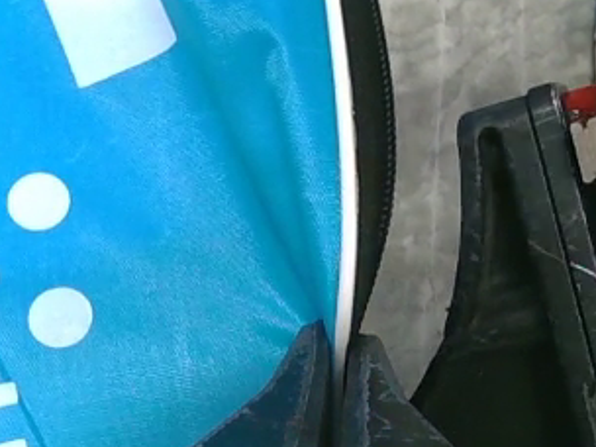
**Question:** Estimate, in the real 3D scene, the distance from the surface at (304,232) to the bag located at (51,136). In cm, please. Number only.
**Answer:** 6.8

**Question:** I need the depth offset of the surface at (59,155) relative to the surface at (304,232), please. In cm, please. Number only.
**Answer:** 3.1

**Question:** I'd like the distance from the camera to the bag located at (51,136). In cm, please. Number only.
**Answer:** 17.8

**Question:** what depth is the surface at (496,177) at
In cm, please. Number only.
**Answer:** 12.6

**Question:** What distance separates the surface at (14,265) from the camera? In cm, please. Number only.
**Answer:** 17.6

**Question:** is the surface at (48,359) more distant from the lens than the surface at (271,418)
(yes/no)
**Answer:** Yes

